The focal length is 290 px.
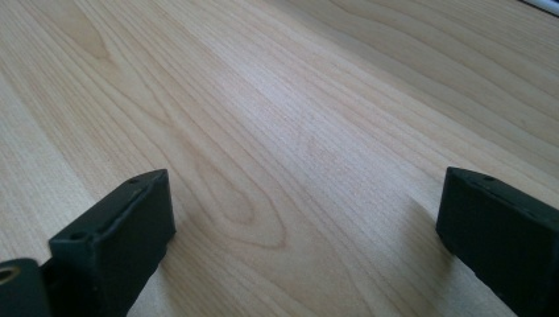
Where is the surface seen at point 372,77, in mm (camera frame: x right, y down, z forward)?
(42, -37, 130)

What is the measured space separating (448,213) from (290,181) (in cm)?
5.1

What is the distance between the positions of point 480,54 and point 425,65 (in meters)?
0.03

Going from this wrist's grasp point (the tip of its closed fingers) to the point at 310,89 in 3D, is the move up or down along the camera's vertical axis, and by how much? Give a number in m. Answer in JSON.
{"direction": "up", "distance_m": 0.037}

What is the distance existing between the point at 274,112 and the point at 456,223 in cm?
7.5

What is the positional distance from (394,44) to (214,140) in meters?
0.10

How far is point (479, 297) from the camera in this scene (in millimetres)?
88

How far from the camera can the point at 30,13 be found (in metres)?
0.15

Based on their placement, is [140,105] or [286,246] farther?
[140,105]

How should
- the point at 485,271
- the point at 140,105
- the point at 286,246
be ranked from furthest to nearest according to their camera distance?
1. the point at 140,105
2. the point at 286,246
3. the point at 485,271

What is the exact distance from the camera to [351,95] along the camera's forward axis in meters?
0.12

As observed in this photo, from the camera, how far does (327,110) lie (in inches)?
4.76

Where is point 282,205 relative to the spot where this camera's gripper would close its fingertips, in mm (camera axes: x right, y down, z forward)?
(-7, 10, -11)

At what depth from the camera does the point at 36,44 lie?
0.14 metres

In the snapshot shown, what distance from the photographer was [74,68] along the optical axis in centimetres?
13.1

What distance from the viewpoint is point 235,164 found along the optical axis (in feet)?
0.36

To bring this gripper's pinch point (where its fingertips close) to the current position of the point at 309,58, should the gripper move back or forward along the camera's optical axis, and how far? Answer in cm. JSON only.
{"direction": "forward", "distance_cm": 2.3}

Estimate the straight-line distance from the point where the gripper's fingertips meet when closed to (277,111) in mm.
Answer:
29

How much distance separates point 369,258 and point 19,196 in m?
0.12

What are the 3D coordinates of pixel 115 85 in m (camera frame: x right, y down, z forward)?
(-0.073, -0.032, 0.127)

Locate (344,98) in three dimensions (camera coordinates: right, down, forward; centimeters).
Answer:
(2.8, -2.6, 12.4)

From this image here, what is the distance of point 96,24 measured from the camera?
14.5cm

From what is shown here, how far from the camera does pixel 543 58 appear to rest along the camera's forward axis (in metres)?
0.14

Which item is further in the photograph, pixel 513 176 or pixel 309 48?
pixel 309 48

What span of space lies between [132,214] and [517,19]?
0.648 ft

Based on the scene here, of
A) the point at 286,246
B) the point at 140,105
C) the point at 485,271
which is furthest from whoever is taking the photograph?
the point at 140,105
